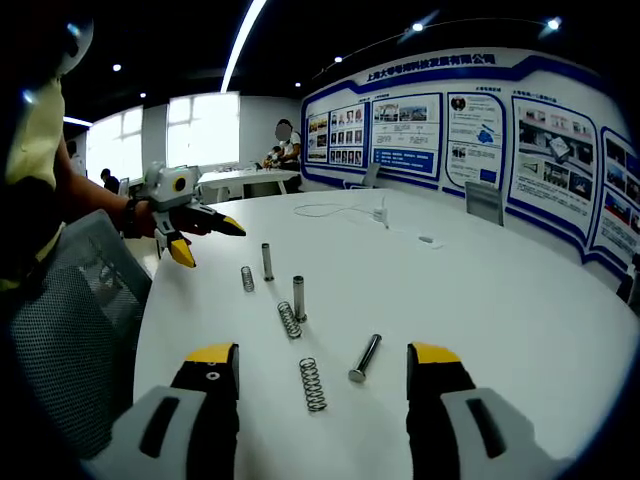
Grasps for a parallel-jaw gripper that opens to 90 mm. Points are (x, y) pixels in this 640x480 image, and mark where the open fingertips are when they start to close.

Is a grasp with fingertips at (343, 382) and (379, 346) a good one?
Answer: No

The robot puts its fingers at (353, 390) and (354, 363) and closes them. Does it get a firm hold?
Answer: No

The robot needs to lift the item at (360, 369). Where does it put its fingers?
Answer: [[351, 354], [379, 363]]

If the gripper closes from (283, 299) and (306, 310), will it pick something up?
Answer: Yes

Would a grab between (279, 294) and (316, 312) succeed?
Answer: Yes

